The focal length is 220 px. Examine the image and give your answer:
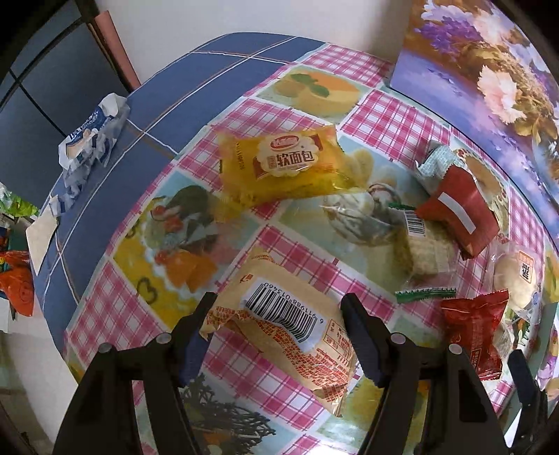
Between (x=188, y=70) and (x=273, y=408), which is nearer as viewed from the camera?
(x=273, y=408)

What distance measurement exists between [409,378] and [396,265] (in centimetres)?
11.4

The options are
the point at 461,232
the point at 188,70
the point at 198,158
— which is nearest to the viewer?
the point at 461,232

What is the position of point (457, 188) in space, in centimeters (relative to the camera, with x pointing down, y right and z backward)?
(-3.9, 13.4, -11.6)

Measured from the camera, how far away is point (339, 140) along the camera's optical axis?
18.9 centimetres

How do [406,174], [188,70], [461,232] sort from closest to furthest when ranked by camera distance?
1. [461,232]
2. [406,174]
3. [188,70]

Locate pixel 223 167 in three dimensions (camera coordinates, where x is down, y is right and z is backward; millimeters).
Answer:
(-55, -41, -150)

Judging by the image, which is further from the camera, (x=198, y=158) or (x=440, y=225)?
(x=198, y=158)

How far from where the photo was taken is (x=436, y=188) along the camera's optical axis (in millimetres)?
135

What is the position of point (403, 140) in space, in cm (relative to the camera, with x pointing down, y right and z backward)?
(-10.8, 13.5, -18.6)

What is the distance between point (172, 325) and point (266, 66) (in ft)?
1.172

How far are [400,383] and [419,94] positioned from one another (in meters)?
0.326

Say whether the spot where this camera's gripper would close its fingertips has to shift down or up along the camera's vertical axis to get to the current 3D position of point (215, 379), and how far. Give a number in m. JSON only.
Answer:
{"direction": "down", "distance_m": 0.070}

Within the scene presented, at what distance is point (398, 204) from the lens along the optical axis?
0.538ft

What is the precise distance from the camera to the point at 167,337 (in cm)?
7.1

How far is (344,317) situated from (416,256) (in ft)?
0.251

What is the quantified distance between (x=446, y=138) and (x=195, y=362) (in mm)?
322

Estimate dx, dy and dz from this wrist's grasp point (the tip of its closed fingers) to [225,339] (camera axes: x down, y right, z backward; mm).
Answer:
(38, -39, -13)

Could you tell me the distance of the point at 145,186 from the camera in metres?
0.195

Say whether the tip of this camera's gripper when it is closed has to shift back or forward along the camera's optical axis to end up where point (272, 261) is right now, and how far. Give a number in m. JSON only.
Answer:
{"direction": "back", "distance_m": 0.021}

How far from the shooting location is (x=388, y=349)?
0.067 meters

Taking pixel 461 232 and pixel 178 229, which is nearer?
pixel 461 232

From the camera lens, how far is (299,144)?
0.134 metres

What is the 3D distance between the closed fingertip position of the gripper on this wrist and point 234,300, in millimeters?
48

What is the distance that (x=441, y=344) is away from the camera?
124 millimetres

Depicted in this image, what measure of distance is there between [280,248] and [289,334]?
8.3 centimetres

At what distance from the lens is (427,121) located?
194 mm
